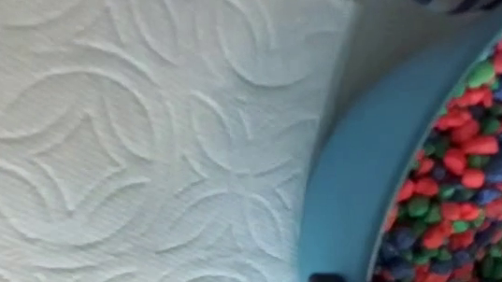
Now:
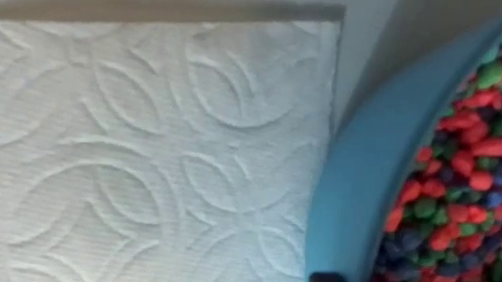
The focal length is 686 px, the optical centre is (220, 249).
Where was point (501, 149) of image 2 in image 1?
moved
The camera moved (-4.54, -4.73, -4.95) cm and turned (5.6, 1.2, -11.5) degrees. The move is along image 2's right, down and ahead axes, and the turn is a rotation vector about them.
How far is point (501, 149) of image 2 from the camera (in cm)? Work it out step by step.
Same point in image 1: it moved, so can't triangulate
Depth by eye ~ 20.0 cm
